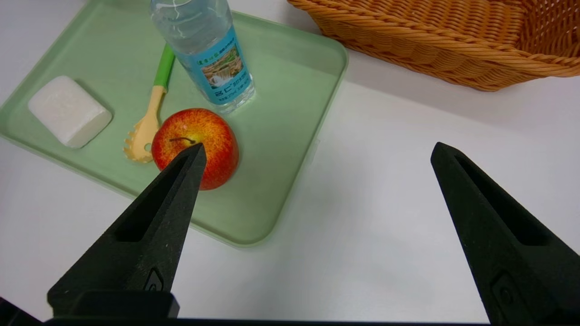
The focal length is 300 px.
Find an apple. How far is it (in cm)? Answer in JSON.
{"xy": [215, 136], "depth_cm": 26.6}
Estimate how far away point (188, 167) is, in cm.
10.0
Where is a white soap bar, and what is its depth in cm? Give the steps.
Location: (68, 111)
Endpoints: (44, 86), (94, 136)
Span in pixels = √((94 − 44)² + (136 − 86)²) = 71 px
Actual span ≈ 8.6 cm
Depth = focal length × actual span ÷ span in pixels = 300 × 8.6 ÷ 71 = 36.3 cm
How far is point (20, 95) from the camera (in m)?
0.378
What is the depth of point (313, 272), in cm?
28.5
